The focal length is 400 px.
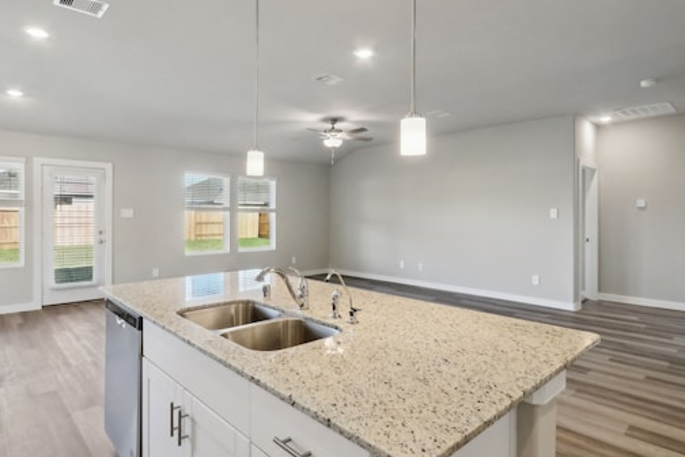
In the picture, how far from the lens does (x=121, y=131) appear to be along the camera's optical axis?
18.2ft

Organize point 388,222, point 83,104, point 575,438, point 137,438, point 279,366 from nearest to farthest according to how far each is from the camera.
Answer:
point 279,366 < point 137,438 < point 575,438 < point 83,104 < point 388,222

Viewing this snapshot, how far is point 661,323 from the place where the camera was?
5.02 m

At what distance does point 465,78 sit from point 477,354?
3276mm

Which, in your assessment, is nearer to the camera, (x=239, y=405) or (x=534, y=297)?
(x=239, y=405)

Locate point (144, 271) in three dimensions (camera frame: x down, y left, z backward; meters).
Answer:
(0.68, 3.19, -6.38)

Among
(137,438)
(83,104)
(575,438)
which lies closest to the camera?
(137,438)

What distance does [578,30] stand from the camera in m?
2.99

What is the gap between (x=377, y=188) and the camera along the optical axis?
7869mm

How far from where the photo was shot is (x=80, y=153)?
571 cm

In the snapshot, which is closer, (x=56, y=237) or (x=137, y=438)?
(x=137, y=438)

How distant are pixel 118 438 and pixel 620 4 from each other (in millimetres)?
3997

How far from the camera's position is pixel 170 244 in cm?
668

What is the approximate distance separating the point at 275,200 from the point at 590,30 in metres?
6.11

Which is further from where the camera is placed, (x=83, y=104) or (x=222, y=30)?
(x=83, y=104)

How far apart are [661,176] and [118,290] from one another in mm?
6673

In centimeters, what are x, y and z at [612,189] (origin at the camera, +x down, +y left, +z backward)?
(-58, -398, -611)

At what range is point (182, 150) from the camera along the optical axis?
22.1ft

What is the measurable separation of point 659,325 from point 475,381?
500cm

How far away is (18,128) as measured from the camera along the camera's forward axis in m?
5.09

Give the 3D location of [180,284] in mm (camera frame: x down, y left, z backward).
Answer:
(370, 1077, -2638)

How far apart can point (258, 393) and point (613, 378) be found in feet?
11.0

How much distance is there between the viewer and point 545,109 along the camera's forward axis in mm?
5202
